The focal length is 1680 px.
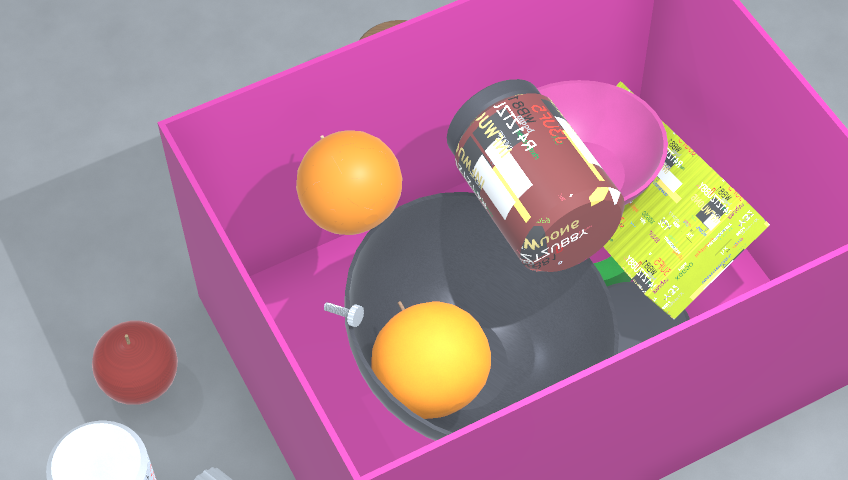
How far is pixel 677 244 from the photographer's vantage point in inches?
45.71

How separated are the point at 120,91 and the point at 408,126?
0.294 m

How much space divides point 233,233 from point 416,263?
14.5cm

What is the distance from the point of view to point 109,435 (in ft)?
3.610

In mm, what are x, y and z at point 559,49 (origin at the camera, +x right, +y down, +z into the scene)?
(103, -145, 1275)

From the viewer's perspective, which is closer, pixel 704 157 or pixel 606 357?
pixel 606 357

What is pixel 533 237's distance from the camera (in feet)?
3.565

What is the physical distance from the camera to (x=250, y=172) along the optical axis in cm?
120.5

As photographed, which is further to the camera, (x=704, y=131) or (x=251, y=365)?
(x=704, y=131)

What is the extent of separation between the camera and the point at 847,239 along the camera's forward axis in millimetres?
1160

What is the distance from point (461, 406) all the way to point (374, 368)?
0.063 m

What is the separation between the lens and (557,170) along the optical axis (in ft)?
3.574

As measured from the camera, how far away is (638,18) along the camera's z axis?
4.249 ft

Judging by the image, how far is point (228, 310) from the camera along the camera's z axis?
1176mm

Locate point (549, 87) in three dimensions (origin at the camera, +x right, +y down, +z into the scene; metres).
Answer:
(0.093, -0.113, 1.244)

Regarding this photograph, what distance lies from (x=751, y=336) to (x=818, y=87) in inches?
15.40

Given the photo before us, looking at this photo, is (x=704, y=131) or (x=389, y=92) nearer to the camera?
(x=389, y=92)
